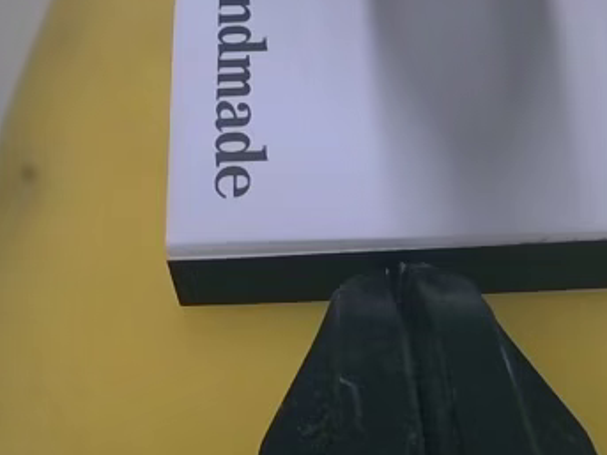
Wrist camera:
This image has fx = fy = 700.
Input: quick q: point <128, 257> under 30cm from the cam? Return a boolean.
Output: True
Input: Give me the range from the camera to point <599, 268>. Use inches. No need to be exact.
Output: 4in
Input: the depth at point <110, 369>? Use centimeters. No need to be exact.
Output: 11cm
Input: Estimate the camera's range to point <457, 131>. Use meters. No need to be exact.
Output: 0.10m
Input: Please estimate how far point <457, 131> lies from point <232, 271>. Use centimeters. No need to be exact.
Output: 4cm
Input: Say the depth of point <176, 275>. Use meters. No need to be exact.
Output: 0.10m
